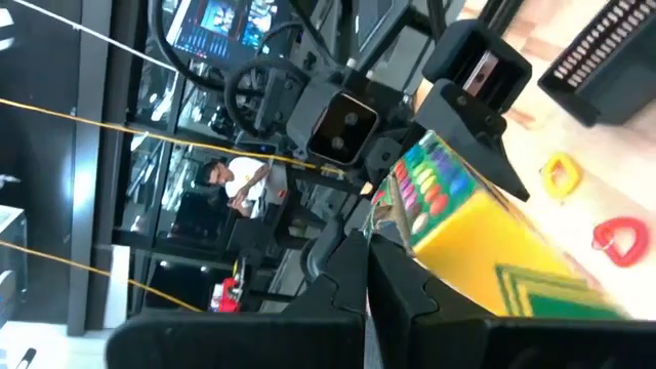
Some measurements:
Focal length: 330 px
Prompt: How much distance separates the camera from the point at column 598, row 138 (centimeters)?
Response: That's 41.0 centimeters.

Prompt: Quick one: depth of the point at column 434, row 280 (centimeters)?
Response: Looks like 7.2 centimeters.

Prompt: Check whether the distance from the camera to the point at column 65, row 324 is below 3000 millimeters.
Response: Nope.

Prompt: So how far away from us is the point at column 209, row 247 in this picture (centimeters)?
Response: Somewhere near 352.8 centimeters.

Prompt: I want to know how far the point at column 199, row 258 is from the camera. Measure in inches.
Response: About 139.8 inches.

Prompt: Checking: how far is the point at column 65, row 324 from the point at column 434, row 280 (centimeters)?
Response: 476.2 centimeters

